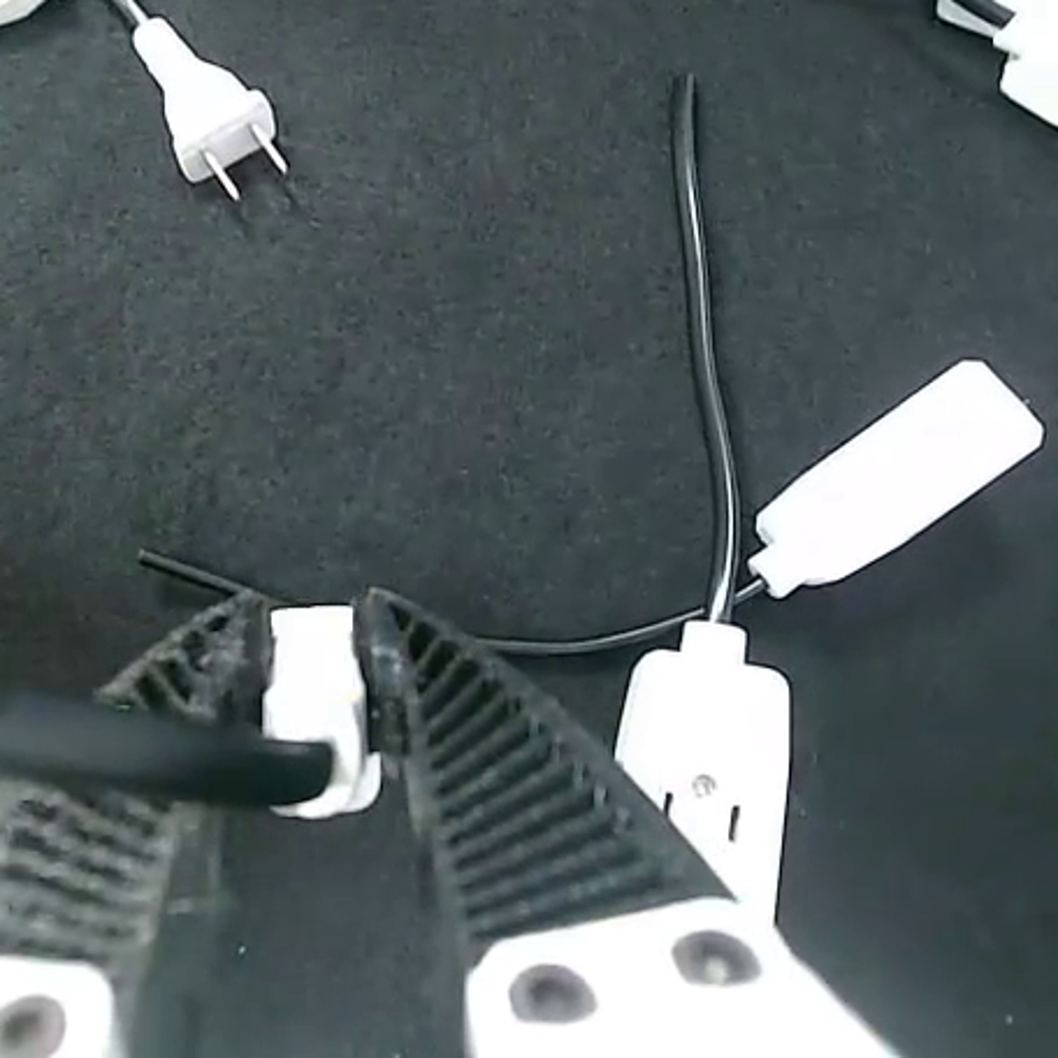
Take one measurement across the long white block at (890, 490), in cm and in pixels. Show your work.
Physical size ≈ 2.1 cm
Opposite edges: (852, 437), (920, 531)
Size in the image = √((920 - 852)² + (531 - 437)²) = 116 px
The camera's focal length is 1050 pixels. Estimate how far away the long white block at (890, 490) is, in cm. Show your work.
Depth = focal length × physical size / size in the image = 1050 × 2.1 / 116 = 19.0 cm
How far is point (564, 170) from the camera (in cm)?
24.4
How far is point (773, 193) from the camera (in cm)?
24.2
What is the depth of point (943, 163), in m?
0.24
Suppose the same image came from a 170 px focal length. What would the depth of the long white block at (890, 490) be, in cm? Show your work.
Depth = focal length × physical size / size in the image = 170 × 2.1 / 116 = 3.1 cm
